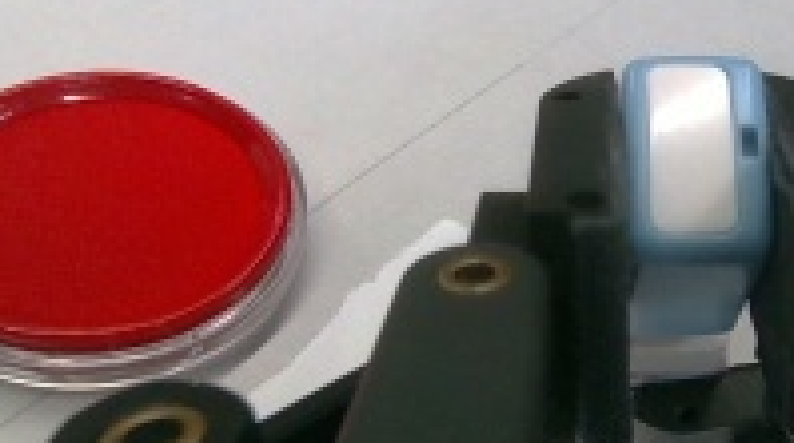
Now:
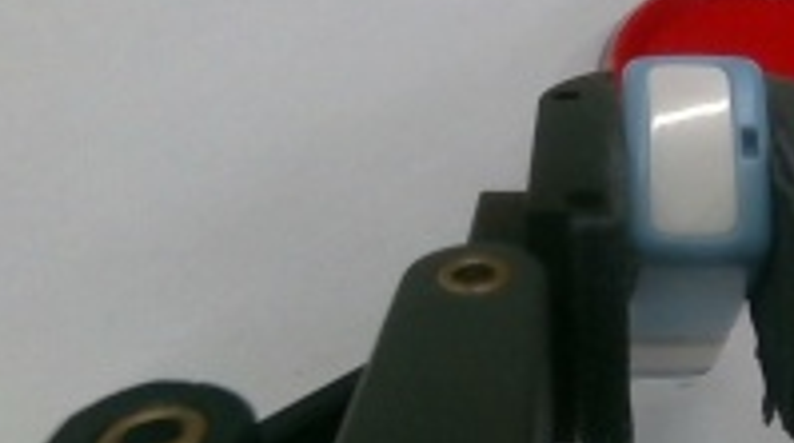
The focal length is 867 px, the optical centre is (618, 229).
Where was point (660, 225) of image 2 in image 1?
moved
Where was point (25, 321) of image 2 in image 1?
out of view
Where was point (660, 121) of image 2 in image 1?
moved
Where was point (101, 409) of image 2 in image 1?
on the gripper
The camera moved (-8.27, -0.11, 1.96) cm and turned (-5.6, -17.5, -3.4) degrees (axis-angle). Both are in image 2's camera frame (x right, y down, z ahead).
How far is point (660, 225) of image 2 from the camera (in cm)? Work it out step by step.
Same point in image 1: it moved, so can't triangulate
Depth: about 10.0 cm
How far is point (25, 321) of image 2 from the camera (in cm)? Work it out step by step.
Same point in image 1: out of view, so can't triangulate
Depth: about 15.8 cm
